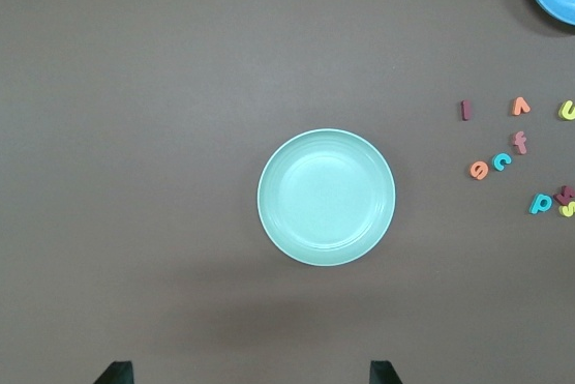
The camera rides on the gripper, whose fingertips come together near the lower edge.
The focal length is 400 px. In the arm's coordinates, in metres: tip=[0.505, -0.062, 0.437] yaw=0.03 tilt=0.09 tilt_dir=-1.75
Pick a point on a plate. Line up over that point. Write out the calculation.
Plate: pixel (327, 184)
Spot straight below the gripper: (276, 210)
Gap right in the picture ≈ 0.075 m
Gap up in the picture ≈ 0.036 m
Picture right, in the arm's axes = (cos(yaw), sin(yaw)) = (cos(0.03), sin(0.03)) = (1.000, 0.030)
Picture up, in the arm's axes = (-sin(yaw), cos(yaw)) = (-0.030, 1.000)
Move = gap right × picture right + gap up × picture up = 0.075 × (1.000, 0.030) + 0.036 × (-0.030, 1.000) = (0.074, 0.038) m
New position = tip + move = (0.505, -0.062) + (0.074, 0.038) = (0.579, -0.024) m
Length of the move = √(0.074² + 0.038²) = 0.083 m
Lined up before the move (within 0.02 m)? 0.083 ≥ 0.02, so no
